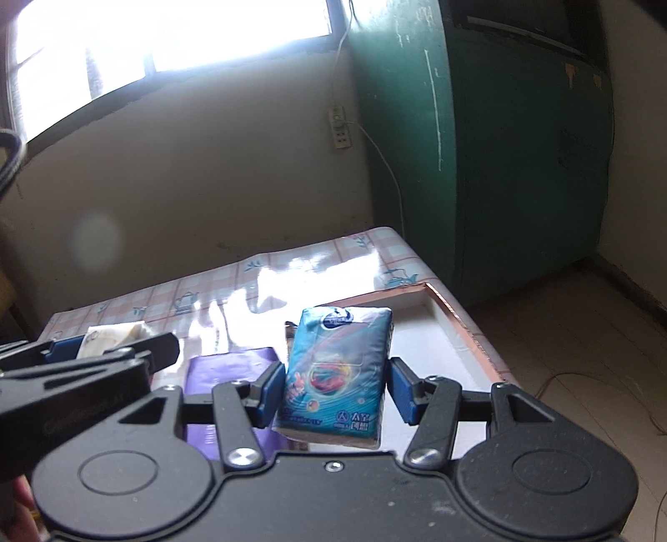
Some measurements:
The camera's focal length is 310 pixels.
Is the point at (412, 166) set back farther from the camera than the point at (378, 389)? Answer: Yes
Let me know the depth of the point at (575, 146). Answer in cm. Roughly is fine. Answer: 64 cm
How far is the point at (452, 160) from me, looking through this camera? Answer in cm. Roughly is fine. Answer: 61 cm
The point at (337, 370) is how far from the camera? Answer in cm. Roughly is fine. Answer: 13 cm
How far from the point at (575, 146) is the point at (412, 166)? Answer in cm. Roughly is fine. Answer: 53 cm
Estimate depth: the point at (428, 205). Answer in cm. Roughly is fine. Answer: 79 cm
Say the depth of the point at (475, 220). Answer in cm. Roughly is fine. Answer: 69 cm
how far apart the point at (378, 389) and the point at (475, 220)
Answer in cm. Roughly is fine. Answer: 69 cm
